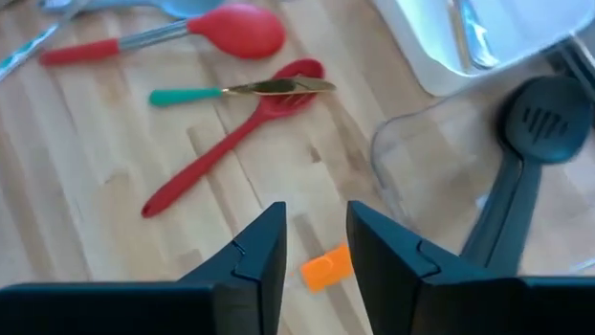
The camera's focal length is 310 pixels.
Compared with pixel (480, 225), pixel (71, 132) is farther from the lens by 5.8 inches.
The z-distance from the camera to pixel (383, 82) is 14.3 inches.
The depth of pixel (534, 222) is 12.9 inches.
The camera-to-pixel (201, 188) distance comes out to 14.5 inches.
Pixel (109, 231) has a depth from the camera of 14.7 inches.
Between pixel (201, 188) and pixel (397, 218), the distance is 8.9 inches.
